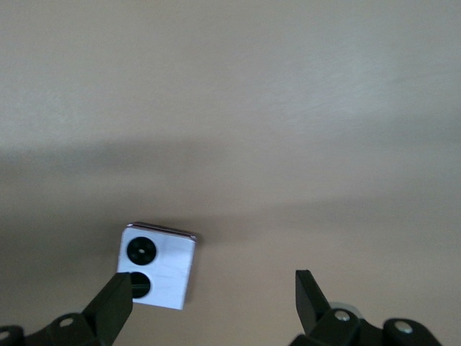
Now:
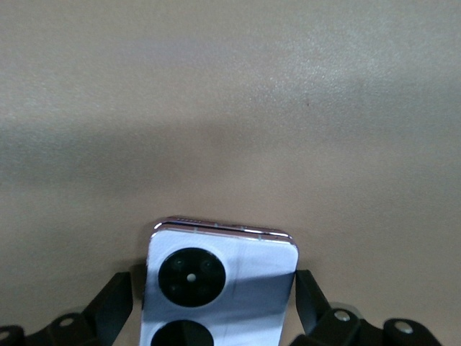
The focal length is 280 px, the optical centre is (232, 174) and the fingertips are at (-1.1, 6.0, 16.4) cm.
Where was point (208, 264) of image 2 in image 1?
[149, 245]
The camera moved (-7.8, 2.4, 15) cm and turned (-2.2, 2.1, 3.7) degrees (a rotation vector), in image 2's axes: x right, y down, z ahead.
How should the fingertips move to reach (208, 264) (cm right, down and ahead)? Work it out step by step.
Same point in image 1: (149, 245)
Lens distortion: small
With the camera's turn undone = (149, 245) rotated by (2.2, -2.1, -3.7) degrees = (143, 240)
Disparity in x = 143 - 208 = -65 px
Pixels from centre = 143 - 232 = -89 px
Depth = (focal length * move right - pixels from centre * move ahead) / disparity = (280 * (-7.8) - (-89) * 15) / (-65) = (-2184 - (-1335)) / (-65) = -849 / (-65) = 13.1 cm
Right of the camera = (x - centre x) * depth / focal length = (208 - 232) * 13.1 / 280 = -1.1 cm
Down from the camera = (y - centre y) * depth / focal length = (264 - 174) * 13.1 / 280 = 4.2 cm
Offset = (right, down, depth) - fingertips = (-1.1, 4.2, 13.1) - (-1.1, 6.0, 16.4) = (0.0, -1.8, -3.3) cm
Between the fingers? no
